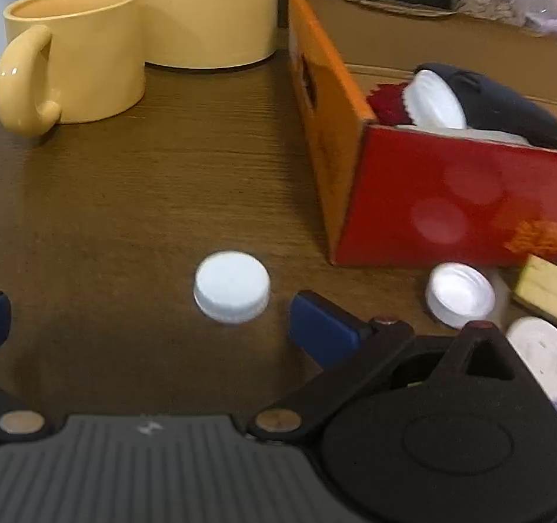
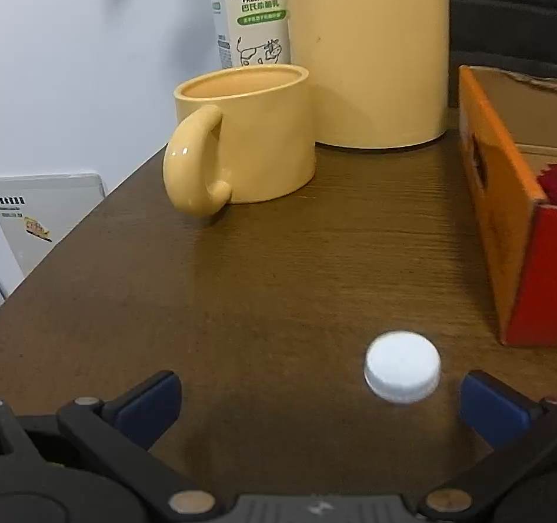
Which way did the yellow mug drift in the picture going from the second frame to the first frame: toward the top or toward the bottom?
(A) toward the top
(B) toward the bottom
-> A
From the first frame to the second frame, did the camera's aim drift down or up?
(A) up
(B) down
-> A
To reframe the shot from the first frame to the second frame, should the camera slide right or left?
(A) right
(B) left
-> B
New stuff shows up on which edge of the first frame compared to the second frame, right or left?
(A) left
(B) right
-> B
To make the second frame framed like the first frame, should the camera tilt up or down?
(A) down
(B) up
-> A
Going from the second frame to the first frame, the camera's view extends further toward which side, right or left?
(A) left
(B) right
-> B
